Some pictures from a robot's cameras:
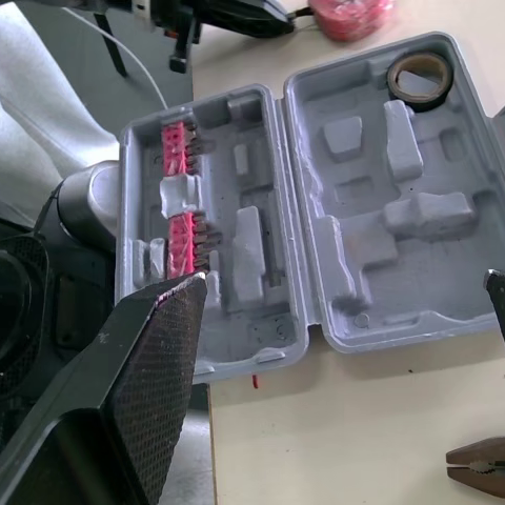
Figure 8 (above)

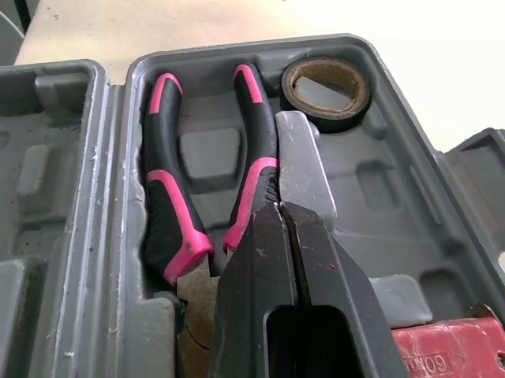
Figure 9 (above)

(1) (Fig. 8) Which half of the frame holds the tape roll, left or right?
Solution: right
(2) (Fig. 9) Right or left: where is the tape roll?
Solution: right
